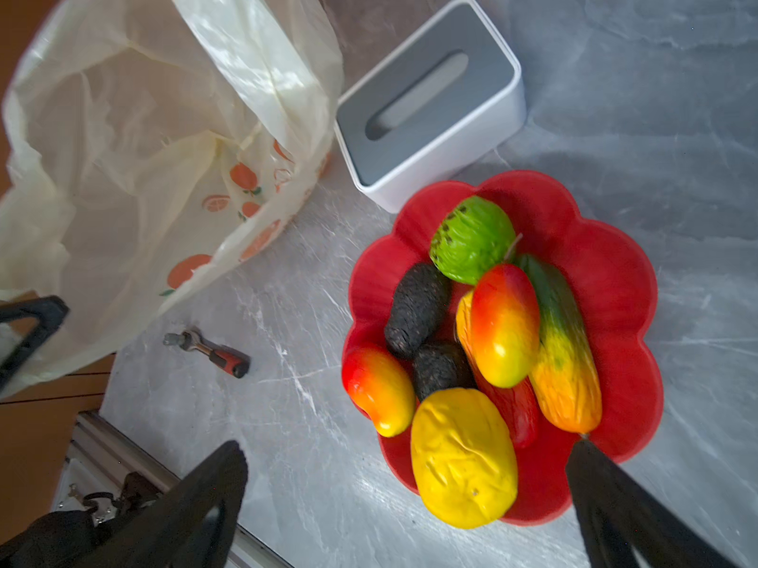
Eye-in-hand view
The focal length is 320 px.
(1) To reach the yellow fruit near column 464, row 456, does the red flower-shaped dish near column 606, row 267 need to go left or right, judging by the image?
Solution: left
(2) Going by the image alone, is the red flower-shaped dish near column 606, row 267 on the right or the left of the round bumpy green fruit near column 473, row 239?
Solution: right
(3) Does the gripper overshoot the yellow fruit near column 464, row 456 with its fingertips when it advances 9.6 cm in its pointing direction? Write 1 for yes and 0 for no.
Solution: 1
(4) Say the robot moves its gripper 22 cm forward in the direction it's pointing. Would the fingertips end up past where they'd be level with the round bumpy green fruit near column 473, row 239? Write 1 for yes and 0 for no.
Solution: 1
(5) Moving 30 cm along the pointing direction, do the gripper's fingertips undershoot the red flower-shaped dish near column 606, row 267? Write 1 for yes and 0 for no.
Solution: 0
(6) On screen, must the yellow fruit near column 464, row 456 move down or up to reach the red flower-shaped dish near column 606, row 267?
Solution: up
